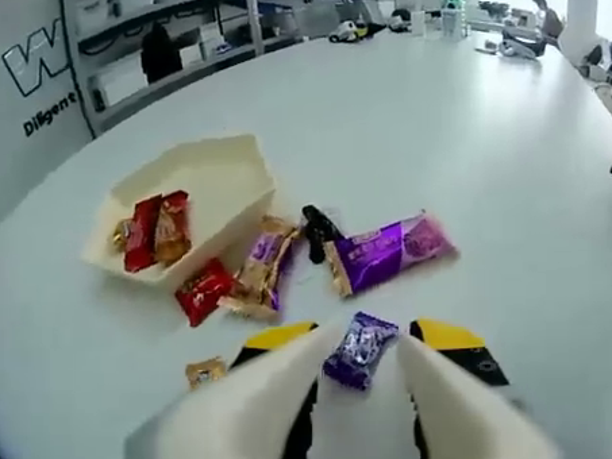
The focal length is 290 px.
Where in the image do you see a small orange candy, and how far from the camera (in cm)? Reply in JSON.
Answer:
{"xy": [204, 371], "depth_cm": 14.1}

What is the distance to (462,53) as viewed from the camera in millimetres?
616

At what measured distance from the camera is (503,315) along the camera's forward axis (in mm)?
131

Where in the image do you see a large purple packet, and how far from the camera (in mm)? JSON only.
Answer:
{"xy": [383, 253], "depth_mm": 166}

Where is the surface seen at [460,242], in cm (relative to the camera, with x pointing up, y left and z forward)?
(-1.1, -10.5, 17.6)

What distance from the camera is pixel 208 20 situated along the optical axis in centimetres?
207.0

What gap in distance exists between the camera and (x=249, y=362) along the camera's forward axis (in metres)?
0.08

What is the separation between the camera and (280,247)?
0.18 meters

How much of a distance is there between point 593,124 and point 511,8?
11.900 feet

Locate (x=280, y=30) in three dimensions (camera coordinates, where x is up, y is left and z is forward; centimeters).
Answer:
(186.2, 33.5, 224.0)

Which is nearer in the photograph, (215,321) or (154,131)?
(215,321)

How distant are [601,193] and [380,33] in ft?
4.21

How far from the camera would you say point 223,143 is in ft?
0.99

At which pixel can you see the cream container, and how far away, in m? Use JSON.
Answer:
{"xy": [247, 162], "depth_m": 0.289}

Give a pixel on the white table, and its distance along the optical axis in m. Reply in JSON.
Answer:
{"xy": [531, 143], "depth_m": 0.239}

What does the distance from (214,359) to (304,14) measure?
10.068 feet

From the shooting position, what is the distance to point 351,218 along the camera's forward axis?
21.7 centimetres

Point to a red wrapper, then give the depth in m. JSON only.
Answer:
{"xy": [201, 289], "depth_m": 0.180}

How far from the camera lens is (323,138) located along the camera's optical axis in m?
0.32

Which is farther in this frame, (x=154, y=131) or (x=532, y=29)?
(x=532, y=29)

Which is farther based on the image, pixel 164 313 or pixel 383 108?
pixel 383 108

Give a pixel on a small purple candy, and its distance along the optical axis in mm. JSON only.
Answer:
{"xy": [358, 354], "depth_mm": 132}

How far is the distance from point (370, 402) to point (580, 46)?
5.67 m
